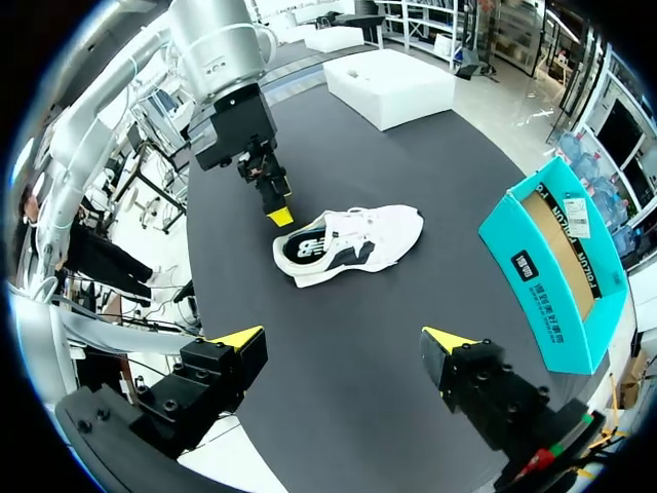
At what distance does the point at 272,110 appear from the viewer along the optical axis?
0.718 metres

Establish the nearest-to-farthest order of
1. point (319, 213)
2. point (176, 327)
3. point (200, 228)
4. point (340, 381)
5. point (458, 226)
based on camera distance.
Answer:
point (340, 381)
point (458, 226)
point (319, 213)
point (200, 228)
point (176, 327)

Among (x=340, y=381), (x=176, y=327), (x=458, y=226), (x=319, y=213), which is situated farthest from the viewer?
(x=176, y=327)

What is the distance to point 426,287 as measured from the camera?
0.395 m

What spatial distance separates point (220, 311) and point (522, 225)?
65.4 centimetres

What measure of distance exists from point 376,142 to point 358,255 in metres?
0.363

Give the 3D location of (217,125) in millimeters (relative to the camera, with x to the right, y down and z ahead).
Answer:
(-148, -148, 188)

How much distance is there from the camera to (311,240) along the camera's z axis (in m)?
0.390

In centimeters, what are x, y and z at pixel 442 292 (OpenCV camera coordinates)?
(19.4, 7.8, 38.6)

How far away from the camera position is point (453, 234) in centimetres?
42.2

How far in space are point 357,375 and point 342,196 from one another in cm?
38.9

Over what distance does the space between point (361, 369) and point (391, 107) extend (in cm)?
63.9

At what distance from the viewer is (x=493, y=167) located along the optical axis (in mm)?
464

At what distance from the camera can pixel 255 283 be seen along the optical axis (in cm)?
45.6

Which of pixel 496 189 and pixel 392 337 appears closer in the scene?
pixel 392 337

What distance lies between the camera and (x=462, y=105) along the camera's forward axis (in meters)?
1.678

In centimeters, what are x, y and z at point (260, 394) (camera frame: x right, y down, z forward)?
(-18.0, 30.6, 36.5)

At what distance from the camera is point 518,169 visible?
449mm

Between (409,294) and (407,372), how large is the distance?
0.498ft

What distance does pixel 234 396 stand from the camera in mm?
70

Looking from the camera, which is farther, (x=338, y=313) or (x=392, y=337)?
(x=338, y=313)

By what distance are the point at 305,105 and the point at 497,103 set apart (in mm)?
2595

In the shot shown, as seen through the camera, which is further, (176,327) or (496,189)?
(176,327)
